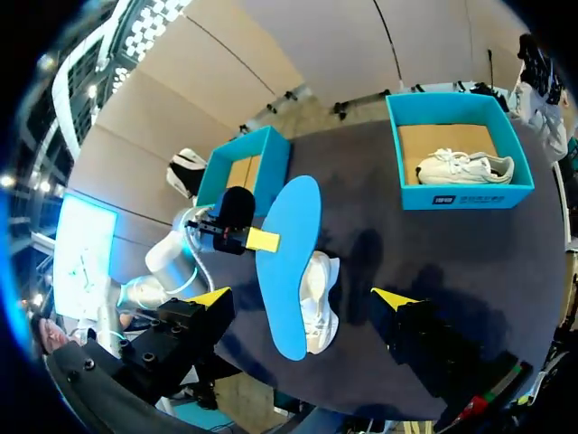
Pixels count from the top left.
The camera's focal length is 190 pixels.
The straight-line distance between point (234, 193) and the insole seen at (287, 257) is 15.5 centimetres.
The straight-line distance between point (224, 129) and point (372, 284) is 258.6 centimetres.
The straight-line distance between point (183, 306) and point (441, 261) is 51.2 centimetres.
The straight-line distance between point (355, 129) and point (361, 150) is 10.0 centimetres.
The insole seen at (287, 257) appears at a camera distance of 21.7 centimetres.
